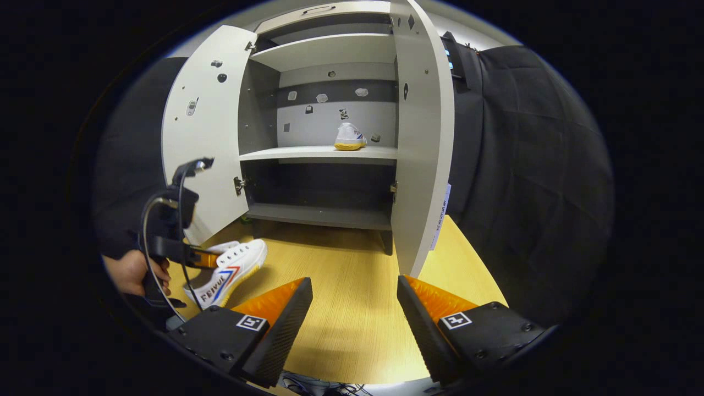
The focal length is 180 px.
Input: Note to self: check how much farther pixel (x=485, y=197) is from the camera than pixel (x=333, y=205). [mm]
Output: 231
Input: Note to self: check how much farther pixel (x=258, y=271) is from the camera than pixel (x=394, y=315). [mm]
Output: 108
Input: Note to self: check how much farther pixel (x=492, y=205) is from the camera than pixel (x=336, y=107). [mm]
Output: 157
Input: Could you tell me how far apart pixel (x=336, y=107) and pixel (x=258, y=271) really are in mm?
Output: 702
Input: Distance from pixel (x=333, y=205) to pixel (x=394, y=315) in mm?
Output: 409
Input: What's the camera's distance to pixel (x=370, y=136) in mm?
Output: 631
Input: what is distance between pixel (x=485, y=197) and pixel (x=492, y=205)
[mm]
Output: 74
